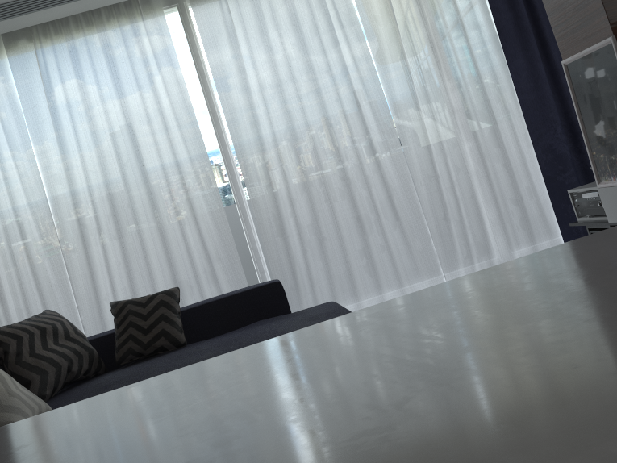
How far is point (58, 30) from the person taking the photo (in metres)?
4.71

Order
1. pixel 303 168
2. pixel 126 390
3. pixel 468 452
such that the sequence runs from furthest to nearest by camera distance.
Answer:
pixel 303 168 > pixel 126 390 > pixel 468 452

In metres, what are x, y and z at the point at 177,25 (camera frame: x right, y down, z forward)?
(-0.93, -1.46, 4.90)

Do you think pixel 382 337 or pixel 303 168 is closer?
pixel 382 337

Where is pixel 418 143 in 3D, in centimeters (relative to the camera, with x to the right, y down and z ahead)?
(77, -62, 496)

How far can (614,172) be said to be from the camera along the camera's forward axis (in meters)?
3.66

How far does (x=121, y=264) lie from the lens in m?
4.76

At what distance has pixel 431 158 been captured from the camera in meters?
4.91

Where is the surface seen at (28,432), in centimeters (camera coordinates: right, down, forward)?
(-22, 16, 58)

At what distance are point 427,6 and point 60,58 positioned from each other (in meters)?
2.60

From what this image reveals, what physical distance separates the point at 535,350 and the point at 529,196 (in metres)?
4.89

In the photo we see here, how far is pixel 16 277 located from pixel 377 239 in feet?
7.92

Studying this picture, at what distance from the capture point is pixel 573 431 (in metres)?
0.28

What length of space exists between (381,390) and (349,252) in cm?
450

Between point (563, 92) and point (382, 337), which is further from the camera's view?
point (563, 92)

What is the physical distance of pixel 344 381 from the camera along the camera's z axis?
0.44 m

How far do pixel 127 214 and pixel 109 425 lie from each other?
4.40 m

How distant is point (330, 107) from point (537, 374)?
15.3 ft

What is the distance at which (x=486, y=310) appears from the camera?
20.5 inches

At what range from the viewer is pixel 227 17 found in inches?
187

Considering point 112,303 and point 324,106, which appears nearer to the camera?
point 112,303

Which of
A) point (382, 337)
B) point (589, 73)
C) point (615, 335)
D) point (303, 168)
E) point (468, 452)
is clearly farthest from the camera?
point (303, 168)

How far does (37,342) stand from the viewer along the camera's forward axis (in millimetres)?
3721
